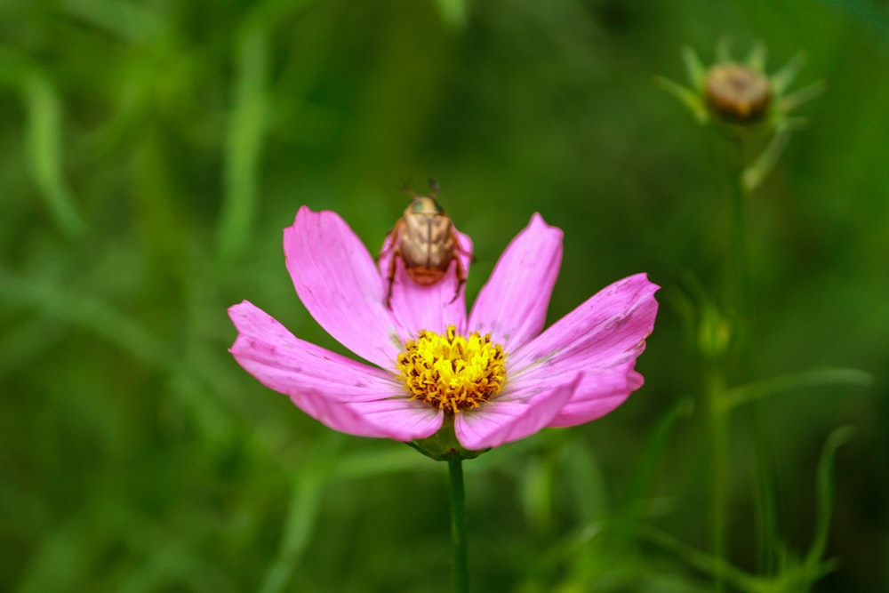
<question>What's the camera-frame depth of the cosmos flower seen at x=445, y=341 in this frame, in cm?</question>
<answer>approx. 22.9 centimetres</answer>
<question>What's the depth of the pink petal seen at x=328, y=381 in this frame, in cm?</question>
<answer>approx. 21.4 centimetres</answer>
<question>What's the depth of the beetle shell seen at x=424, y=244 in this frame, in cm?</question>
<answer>approx. 23.2 centimetres</answer>
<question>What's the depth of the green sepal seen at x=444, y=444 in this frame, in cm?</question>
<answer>approx. 19.8 centimetres</answer>
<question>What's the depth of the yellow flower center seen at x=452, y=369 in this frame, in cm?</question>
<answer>approx. 22.2 centimetres</answer>
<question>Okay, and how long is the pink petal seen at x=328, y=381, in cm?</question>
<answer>approx. 3.1 centimetres</answer>
